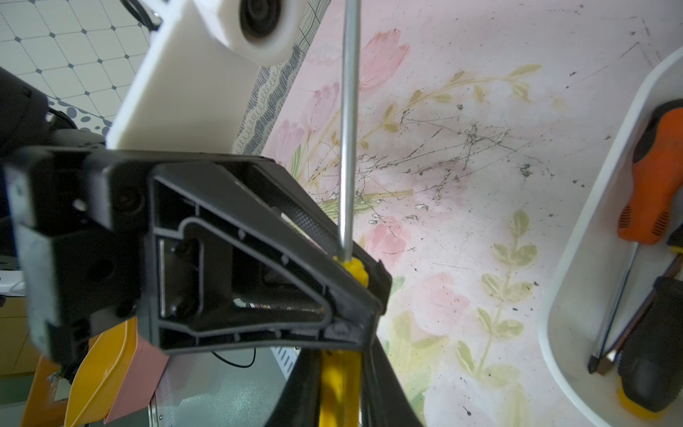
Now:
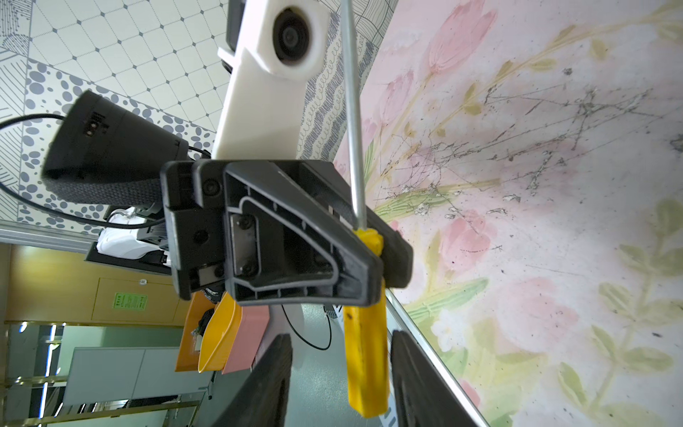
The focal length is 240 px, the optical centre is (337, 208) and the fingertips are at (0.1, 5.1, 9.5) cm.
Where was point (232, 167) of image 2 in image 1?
[167, 173]
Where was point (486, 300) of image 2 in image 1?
[403, 296]
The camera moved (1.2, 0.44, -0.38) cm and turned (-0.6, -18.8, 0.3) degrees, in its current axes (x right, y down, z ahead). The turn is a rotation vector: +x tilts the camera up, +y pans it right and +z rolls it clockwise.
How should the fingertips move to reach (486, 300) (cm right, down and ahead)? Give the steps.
In image 1: (403, 296)
Lens distortion: small
Corrected for the turn = (403, 296) rotated by (0.6, 18.8, -0.3) degrees = (500, 307)
Shift in x = 500 − 486 = 14 px
Pixels from centre = 500 − 337 = 163 px
Depth = (focal length × move right − pixels from centre × move ahead) / shift = (240 × 1.2 − 163 × (-0.38)) / 14 = (288 − (-61.94)) / 14 = 349.94 / 14 = 25.0 cm
Right of the camera ≈ 15.6 cm
Down from the camera ≈ 9.0 cm
From the fingertips = (right, down, depth) − fingertips = (15.6, 9.0, 25.0) − (0.1, 5.1, 9.5) = (15.5, 3.9, 15.5) cm
Would the fingertips close on that exact spot? no
